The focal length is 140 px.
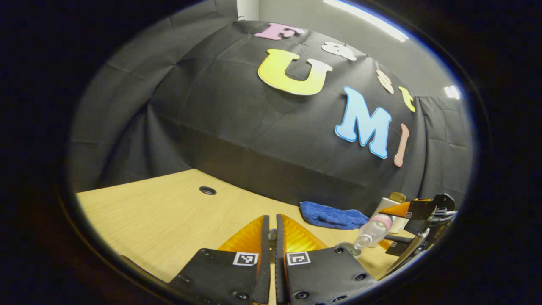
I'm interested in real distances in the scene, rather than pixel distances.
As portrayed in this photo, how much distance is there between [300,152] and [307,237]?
473mm

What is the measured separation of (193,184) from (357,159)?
696mm

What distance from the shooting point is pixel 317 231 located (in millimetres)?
354

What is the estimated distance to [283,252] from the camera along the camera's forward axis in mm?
68

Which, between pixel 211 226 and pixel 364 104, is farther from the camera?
pixel 364 104

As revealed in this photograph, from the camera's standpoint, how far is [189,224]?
0.201m

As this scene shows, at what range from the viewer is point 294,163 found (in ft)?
1.780

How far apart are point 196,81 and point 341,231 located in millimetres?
934

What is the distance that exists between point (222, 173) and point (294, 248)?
0.530m

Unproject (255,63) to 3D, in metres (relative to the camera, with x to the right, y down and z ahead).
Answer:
(-0.071, -0.513, 0.495)

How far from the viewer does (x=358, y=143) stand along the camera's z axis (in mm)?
547

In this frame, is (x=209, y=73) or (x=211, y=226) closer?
(x=211, y=226)

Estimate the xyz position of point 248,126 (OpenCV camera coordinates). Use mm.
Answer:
(-90, -143, 523)

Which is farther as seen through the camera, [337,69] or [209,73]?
[337,69]

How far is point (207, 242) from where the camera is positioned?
173mm

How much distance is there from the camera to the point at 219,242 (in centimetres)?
18.8

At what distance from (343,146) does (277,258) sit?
1.952 ft

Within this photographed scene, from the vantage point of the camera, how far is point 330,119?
1.769ft

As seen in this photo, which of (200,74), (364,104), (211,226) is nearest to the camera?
(211,226)

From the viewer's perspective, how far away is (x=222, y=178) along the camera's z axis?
55.8 cm

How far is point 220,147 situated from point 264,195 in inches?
11.74

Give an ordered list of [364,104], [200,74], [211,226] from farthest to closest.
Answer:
[364,104] → [200,74] → [211,226]

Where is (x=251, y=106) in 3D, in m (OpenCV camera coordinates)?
(-0.078, -0.237, 0.515)
